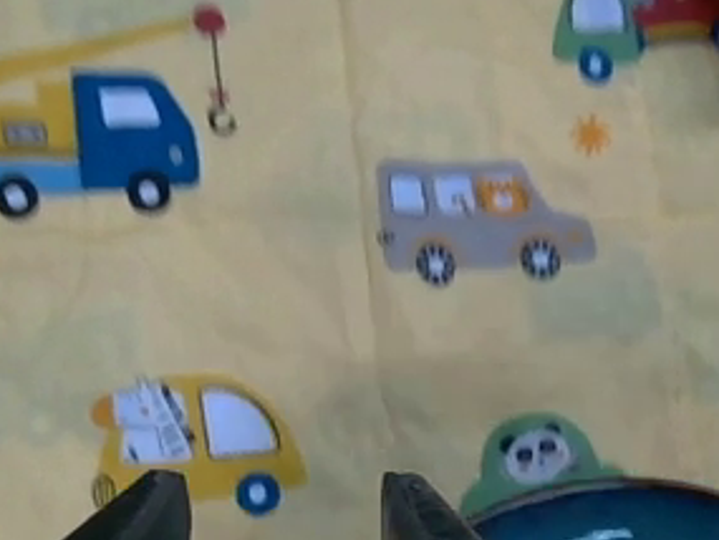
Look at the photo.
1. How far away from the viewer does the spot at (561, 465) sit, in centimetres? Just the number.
43.9
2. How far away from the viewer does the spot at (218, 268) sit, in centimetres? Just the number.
41.2
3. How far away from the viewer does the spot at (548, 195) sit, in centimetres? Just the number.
46.3
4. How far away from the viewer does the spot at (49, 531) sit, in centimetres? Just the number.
37.2
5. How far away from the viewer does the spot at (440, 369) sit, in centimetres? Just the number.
43.1
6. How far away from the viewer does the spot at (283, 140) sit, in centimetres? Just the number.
43.1
